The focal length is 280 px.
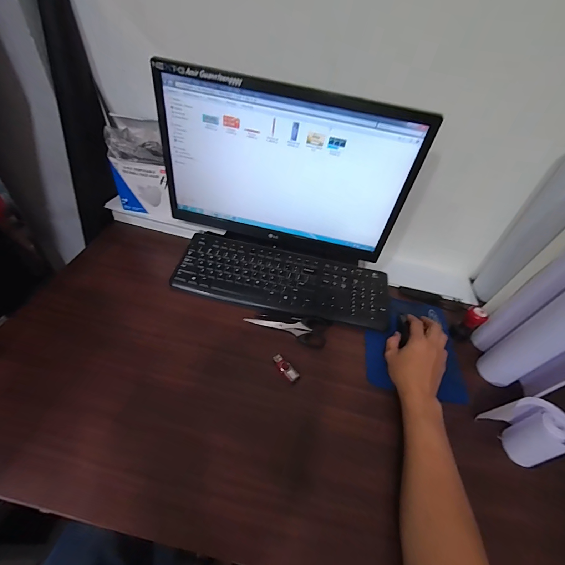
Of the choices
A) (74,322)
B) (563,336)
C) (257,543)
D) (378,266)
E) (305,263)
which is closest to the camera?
(257,543)

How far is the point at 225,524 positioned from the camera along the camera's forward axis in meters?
0.339

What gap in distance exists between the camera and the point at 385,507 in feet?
1.231

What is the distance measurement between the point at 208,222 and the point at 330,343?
1.237 ft

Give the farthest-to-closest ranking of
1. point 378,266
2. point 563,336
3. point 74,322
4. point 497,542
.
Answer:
point 378,266 → point 74,322 → point 563,336 → point 497,542

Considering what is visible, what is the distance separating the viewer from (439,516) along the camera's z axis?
319 millimetres

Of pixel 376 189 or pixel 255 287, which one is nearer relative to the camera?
pixel 376 189

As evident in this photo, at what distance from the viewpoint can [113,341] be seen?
19.13 inches

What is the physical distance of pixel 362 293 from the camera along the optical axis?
0.599 meters

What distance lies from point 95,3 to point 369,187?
59.4 cm

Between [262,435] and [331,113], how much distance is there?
494 mm

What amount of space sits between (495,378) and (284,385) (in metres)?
0.387

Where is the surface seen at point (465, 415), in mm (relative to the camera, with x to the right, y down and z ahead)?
(315, 229, 490)

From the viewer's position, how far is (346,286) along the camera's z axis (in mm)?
603

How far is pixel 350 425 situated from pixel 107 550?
405 millimetres

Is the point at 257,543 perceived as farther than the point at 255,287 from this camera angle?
No

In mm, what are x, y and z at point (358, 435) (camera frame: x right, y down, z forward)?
(115, 232, 431)

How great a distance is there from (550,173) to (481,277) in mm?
249

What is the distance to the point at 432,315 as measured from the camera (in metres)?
0.615

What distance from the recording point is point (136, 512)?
34.1 cm

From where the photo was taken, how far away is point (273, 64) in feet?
2.258

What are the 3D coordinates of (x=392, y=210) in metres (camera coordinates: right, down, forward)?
(0.200, -0.130, 0.517)

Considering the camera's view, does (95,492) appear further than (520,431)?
No
